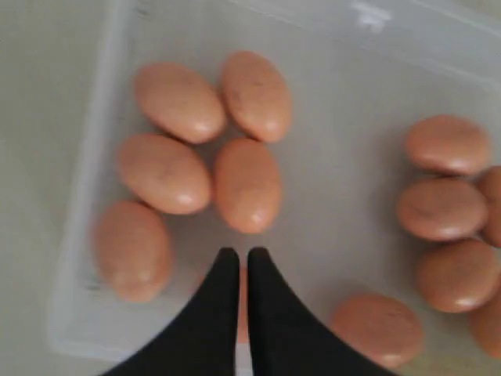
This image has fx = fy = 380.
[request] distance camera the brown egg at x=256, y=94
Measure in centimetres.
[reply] ~22.1 centimetres
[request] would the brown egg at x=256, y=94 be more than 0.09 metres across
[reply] No
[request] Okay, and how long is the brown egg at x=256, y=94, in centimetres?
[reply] ~5.8 centimetres
